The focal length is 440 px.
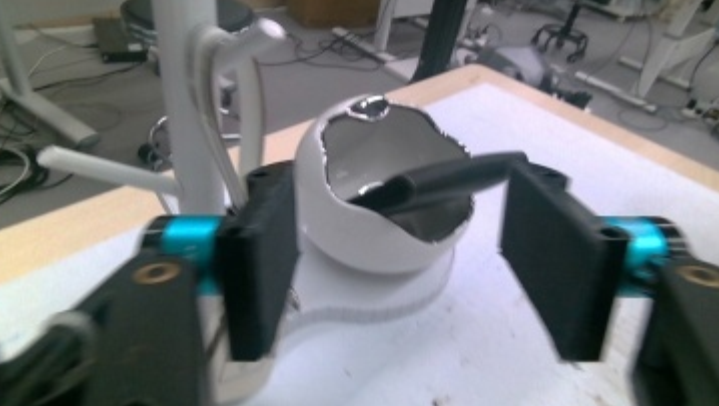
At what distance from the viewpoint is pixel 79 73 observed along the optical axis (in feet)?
5.711

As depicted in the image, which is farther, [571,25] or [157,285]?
[571,25]

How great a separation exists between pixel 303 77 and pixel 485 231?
1822 millimetres

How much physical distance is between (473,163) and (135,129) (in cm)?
154.1

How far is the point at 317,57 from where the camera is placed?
7.468 ft

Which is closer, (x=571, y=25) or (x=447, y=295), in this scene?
(x=447, y=295)

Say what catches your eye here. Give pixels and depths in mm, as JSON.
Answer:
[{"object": "bowl", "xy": [379, 221], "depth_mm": 259}, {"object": "pole", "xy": [183, 79], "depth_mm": 151}]

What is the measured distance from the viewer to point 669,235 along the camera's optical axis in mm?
78

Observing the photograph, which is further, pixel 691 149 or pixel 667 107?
pixel 667 107

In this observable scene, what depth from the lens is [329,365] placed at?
0.277 m

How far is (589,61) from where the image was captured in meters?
2.833

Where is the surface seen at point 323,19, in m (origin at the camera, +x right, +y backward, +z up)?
(-0.214, -2.543, 1.093)

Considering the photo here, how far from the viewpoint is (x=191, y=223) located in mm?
84

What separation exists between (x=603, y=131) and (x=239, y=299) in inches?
27.70

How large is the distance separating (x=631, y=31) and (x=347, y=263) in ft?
13.987

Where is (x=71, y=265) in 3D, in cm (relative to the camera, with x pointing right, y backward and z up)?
(-20.0, -30.2, -4.3)

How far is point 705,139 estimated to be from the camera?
87.98 inches

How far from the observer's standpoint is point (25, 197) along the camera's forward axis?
1215 mm
